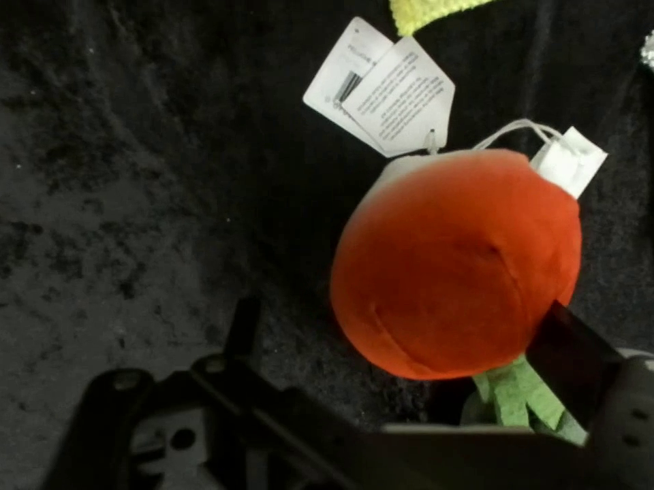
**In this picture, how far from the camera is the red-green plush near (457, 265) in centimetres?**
13

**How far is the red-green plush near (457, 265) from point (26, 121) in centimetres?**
15

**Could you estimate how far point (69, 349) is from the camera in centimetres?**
20

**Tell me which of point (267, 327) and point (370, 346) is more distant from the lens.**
point (267, 327)

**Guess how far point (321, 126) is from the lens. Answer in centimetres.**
18

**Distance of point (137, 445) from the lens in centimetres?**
9

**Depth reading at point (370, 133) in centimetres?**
18

